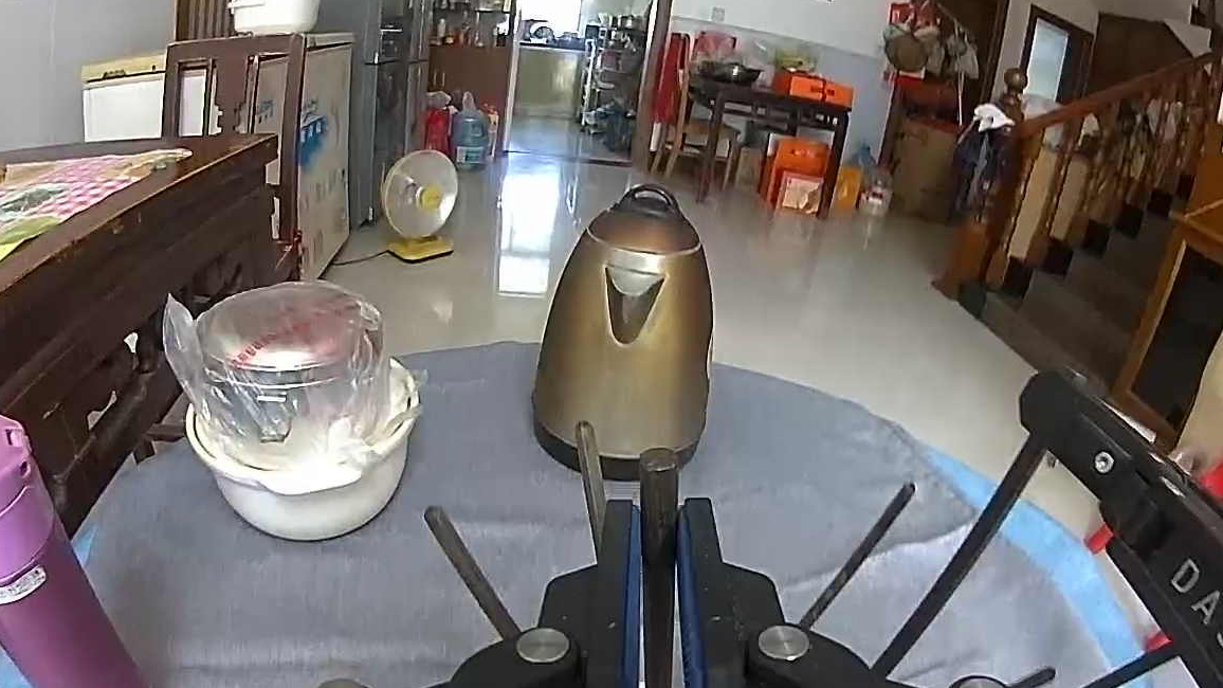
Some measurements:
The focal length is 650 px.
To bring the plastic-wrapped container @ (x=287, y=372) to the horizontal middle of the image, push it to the right.
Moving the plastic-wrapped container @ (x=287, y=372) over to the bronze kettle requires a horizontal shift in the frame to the right.
